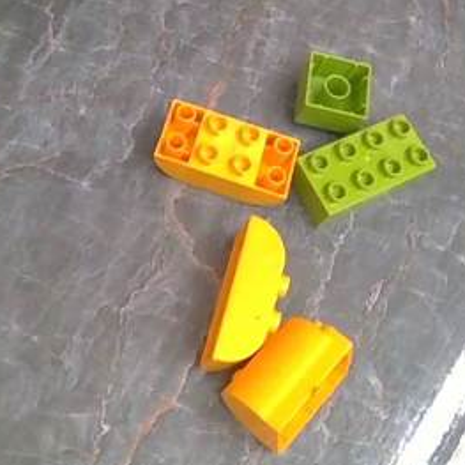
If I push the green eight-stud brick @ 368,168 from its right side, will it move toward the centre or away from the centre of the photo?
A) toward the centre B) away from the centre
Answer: A
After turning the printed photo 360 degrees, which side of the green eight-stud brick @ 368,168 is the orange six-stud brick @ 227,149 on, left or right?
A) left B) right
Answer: A
